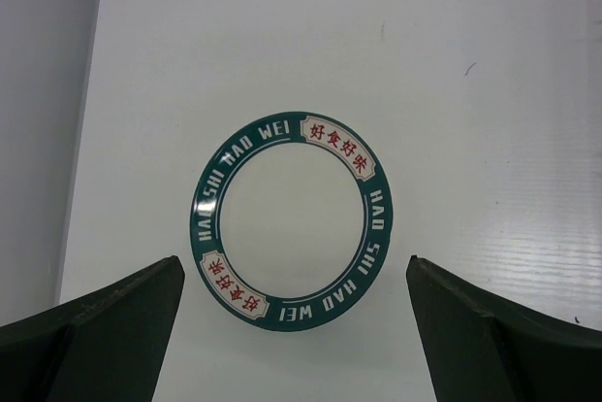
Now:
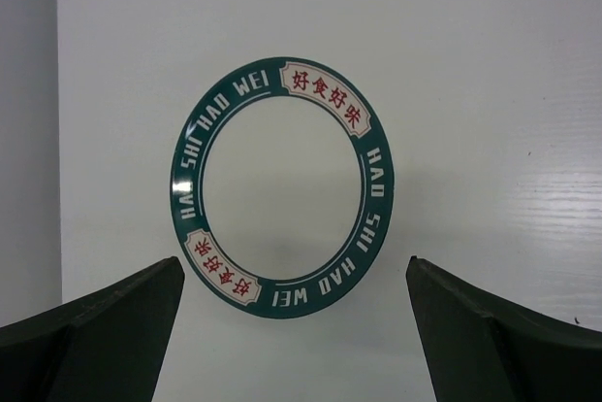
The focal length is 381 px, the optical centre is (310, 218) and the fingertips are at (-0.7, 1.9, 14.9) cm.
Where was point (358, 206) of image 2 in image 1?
[360, 236]
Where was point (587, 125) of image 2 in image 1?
[539, 184]
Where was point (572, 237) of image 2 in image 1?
[529, 268]
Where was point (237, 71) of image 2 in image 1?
[262, 119]
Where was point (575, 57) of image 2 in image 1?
[530, 134]
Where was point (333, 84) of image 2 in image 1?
[346, 137]
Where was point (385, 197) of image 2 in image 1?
[384, 230]
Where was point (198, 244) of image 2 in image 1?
[212, 263]
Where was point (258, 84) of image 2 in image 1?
[280, 131]
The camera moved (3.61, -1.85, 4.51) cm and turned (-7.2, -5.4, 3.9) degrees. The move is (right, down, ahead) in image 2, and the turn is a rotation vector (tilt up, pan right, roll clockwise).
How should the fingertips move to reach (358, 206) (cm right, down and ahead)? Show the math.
Match in image 1: (360, 236)
Lens distortion: small
With the camera's turn undone = (360, 236) rotated by (7.2, 5.4, -3.9) degrees = (397, 183)
Parallax in x = 397 - 358 = 39 px
Pixels from centre = 397 - 310 = 87 px
Depth = (focal length · move right - pixels from centre · move ahead) / parallax = (381 · 3.61 - 87 · 4.51) / 39 = (1375.41 - 392.37) / 39 = 983.04 / 39 = 25.2 cm
Right of the camera = (x - centre x) · depth / focal length = (358 - 310) · 25.2 / 381 = 3.2 cm
Down from the camera = (y - centre y) · depth / focal length = (206 - 218) · 25.2 / 381 = -0.8 cm
From the fingertips = (right, down, depth) - fingertips = (3.2, -0.8, 25.2) - (-0.7, 1.9, 14.9) = (3.9, -2.7, 10.3) cm
Between the fingers? no
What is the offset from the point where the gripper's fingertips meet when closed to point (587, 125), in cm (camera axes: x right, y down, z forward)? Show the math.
Match in image 1: (539, 184)
Lens distortion: small, but the point shifts too little to triangulate reliably
Depth ≈ 19.8 cm
Right of the camera ≈ 14.6 cm
Down from the camera ≈ -4.9 cm
From the fingertips = (right, down, depth) - fingertips = (14.6, -4.9, 19.8) - (-0.7, 1.9, 14.9) = (15.3, -6.8, 4.9) cm
Between the fingers? no
